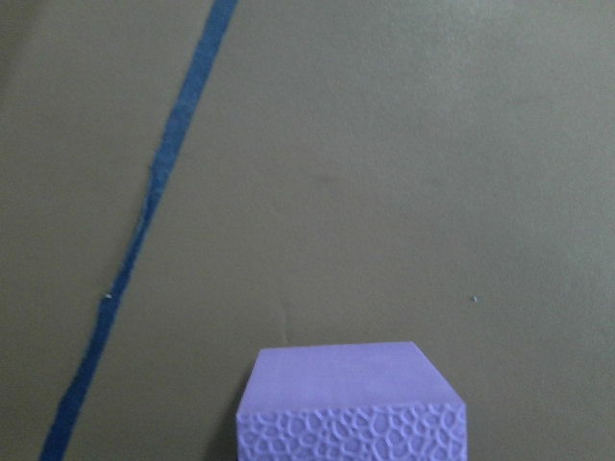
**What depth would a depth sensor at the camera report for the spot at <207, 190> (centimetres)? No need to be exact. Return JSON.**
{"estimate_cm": 20}

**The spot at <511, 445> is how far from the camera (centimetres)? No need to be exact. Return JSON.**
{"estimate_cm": 19}

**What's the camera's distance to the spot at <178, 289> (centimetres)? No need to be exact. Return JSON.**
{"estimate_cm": 20}

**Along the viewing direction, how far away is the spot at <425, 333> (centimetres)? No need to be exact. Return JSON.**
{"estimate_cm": 19}

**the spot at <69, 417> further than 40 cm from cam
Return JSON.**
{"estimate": false}

